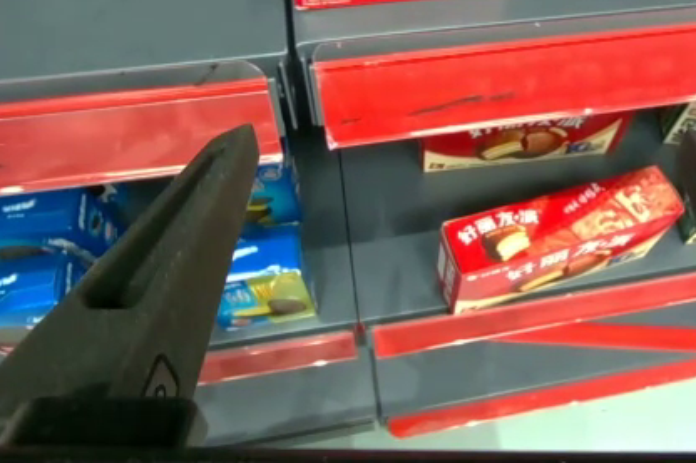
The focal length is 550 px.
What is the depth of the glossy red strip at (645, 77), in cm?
24.9
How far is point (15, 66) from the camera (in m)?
0.217
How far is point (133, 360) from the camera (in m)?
0.068
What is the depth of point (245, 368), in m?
0.523
